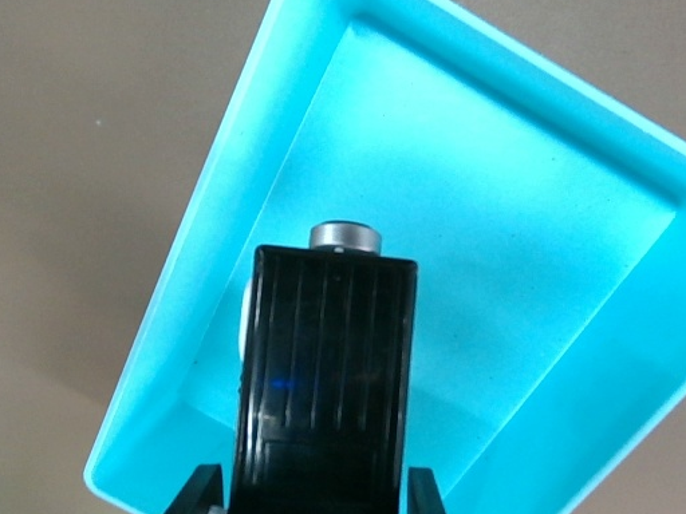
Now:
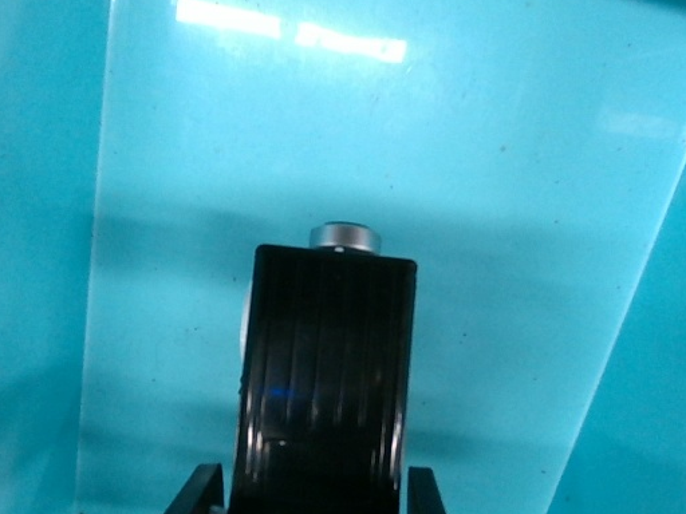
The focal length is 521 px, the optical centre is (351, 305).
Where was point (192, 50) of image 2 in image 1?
[352, 126]
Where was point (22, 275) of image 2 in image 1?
[230, 226]
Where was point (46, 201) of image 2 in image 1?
[252, 191]
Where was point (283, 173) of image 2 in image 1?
[380, 208]
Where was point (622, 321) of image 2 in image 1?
[557, 360]
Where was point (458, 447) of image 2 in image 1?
[431, 402]
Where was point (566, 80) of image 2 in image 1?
[564, 207]
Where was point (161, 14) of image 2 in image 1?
[342, 102]
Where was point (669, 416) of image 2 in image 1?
[552, 421]
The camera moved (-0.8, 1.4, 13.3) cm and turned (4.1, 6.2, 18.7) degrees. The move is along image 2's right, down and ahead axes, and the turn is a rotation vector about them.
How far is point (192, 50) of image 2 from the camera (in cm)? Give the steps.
In image 1: (352, 126)
Lens distortion: small
With the camera's turn undone = (352, 126) rotated by (-4.1, -6.2, -18.7) degrees = (246, 182)
Shift in y = 182 - 50 = 132 px
Pixels from centre = 182 - 305 = -123 px
Depth = (focal length * move down - pixels from centre * move ahead) / shift = (521 * 1.4 - (-123) * 13.3) / 132 = (729.4 - (-1635.9)) / 132 = 2365.3 / 132 = 17.9 cm
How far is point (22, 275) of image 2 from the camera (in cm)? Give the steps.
In image 1: (230, 226)
Lens distortion: small
With the camera's turn undone = (230, 226) rotated by (-4.1, -6.2, -18.7) degrees = (157, 314)
Shift in x = 157 - 22 = 135 px
Pixels from centre = 157 - 351 = -194 px
Depth = (focal length * move right - pixels from centre * move ahead) / shift = (521 * (-0.8) - (-194) * 13.3) / 135 = (-416.8 - (-2580.2)) / 135 = 2163.4 / 135 = 16.0 cm
